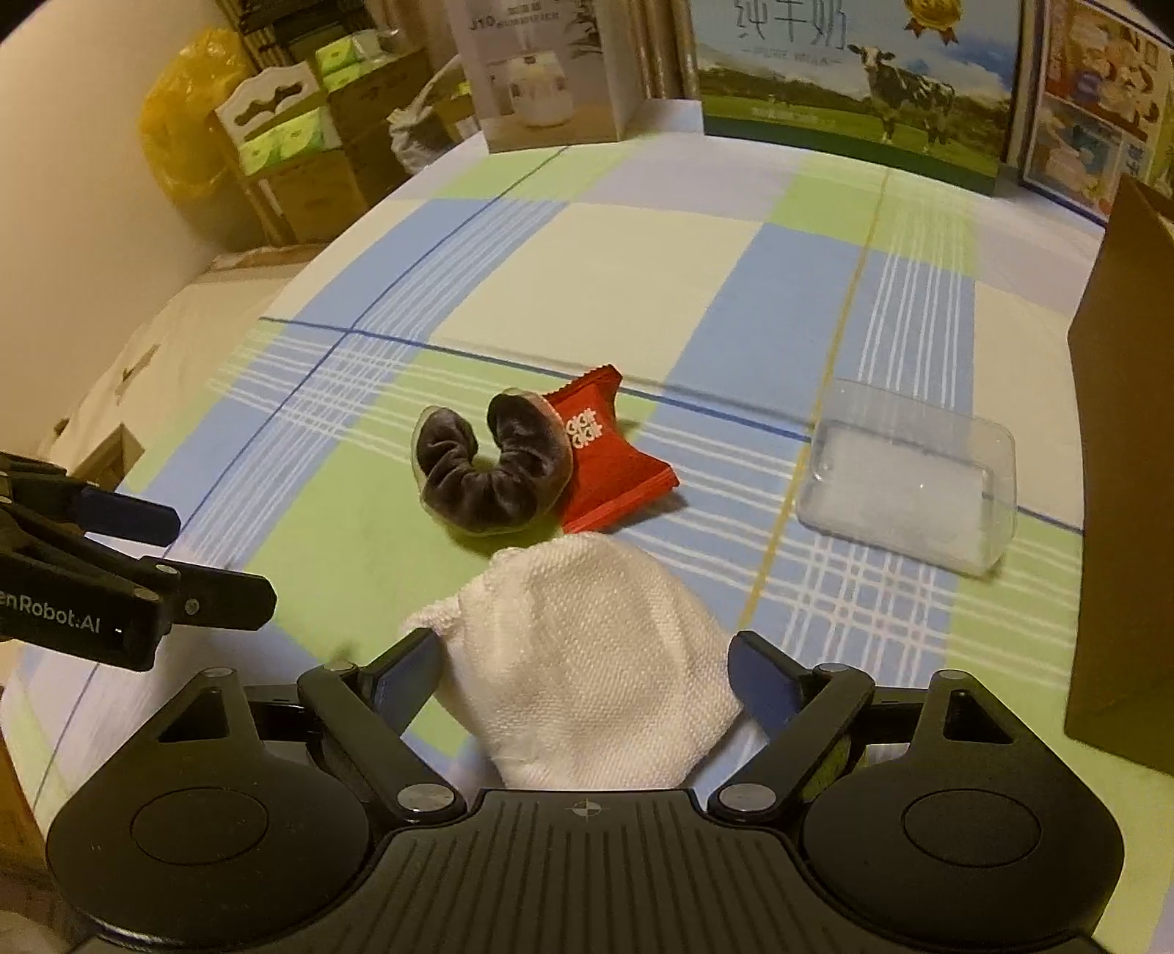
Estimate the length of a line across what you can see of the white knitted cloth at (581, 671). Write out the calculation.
True span: about 6.6 cm
Endpoints: (485, 747), (687, 589)
Span in the image = sqrt((687 - 485)^2 + (747 - 589)^2) = 256 px
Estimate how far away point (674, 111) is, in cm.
46.1
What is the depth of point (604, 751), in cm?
12.6
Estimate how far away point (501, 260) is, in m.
0.336
